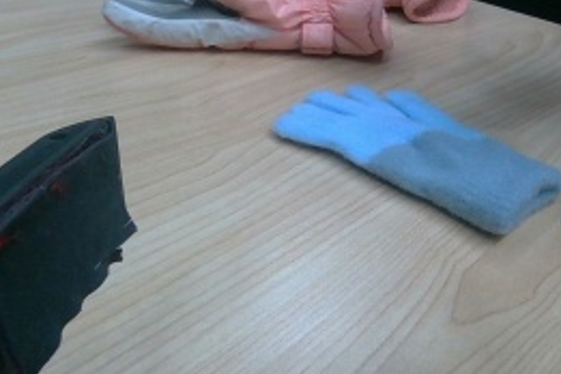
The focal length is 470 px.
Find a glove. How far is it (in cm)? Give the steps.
Pixel: (394, 136)
Endpoints: (308, 97), (544, 205)
Size in the image = sqrt((544 - 308)**2 + (205 - 97)**2) = 260 px
True size ~ 12.8 cm
Depth = focal length * true size / size in the image = 470 * 12.8 / 260 = 23.1 cm
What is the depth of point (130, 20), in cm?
32.0
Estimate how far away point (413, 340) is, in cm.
14.8
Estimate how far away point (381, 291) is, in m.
0.164
